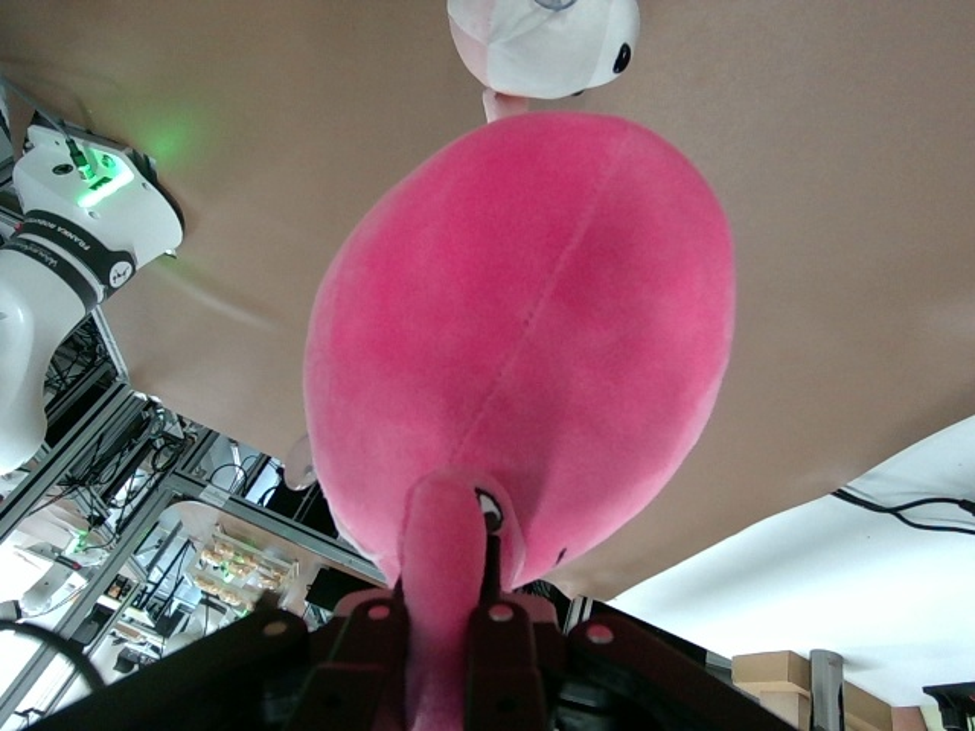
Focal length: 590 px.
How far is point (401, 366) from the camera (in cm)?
14.9
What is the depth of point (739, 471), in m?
0.820
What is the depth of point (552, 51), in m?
0.351
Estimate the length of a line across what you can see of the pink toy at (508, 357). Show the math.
True size ≈ 14.6 cm
Endpoints: (353, 541), (680, 155)
Size in the image = sqrt((680 - 353)^2 + (541 - 155)^2) = 506 px
